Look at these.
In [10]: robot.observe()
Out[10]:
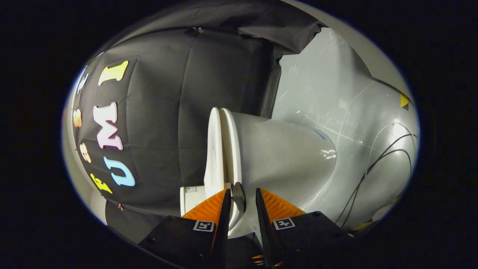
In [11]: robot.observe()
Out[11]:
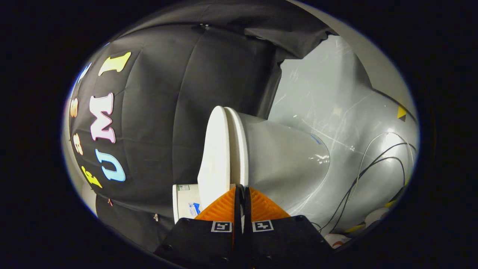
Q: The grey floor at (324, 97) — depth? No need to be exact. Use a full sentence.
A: The camera sees the grey floor at (324, 97) at a depth of 401 mm.
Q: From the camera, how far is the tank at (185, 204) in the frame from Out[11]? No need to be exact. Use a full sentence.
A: The tank at (185, 204) in the frame from Out[11] is at a depth of 425 mm.
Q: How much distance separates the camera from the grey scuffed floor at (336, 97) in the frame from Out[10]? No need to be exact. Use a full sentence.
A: From the look of it, the grey scuffed floor at (336, 97) in the frame from Out[10] is 331 mm from the camera.
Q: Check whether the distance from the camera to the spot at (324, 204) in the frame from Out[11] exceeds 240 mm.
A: Yep
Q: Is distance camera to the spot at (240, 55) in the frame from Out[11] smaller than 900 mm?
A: Yep
